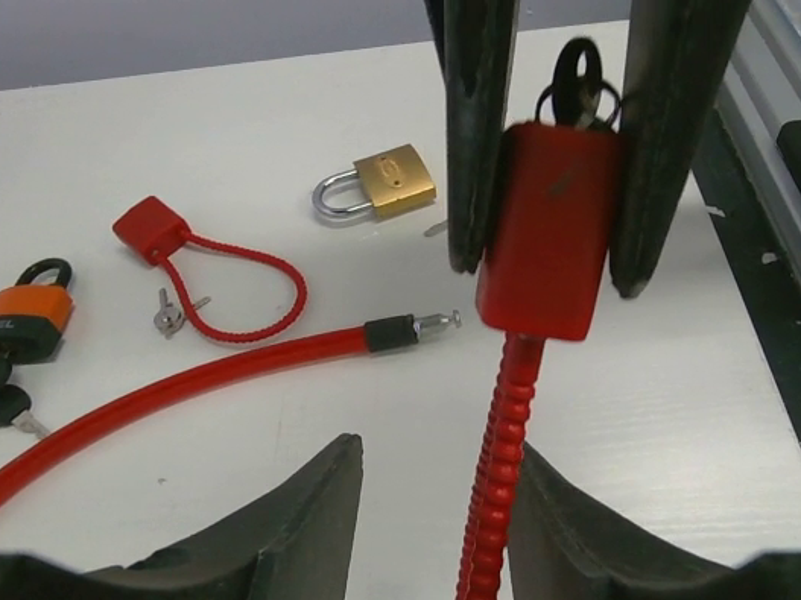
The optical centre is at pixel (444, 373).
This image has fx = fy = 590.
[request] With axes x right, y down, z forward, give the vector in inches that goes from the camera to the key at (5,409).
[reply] (-9.0, 0.8, 12.0)
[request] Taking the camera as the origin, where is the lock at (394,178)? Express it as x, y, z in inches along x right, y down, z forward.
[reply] (-1.2, -4.7, 14.3)
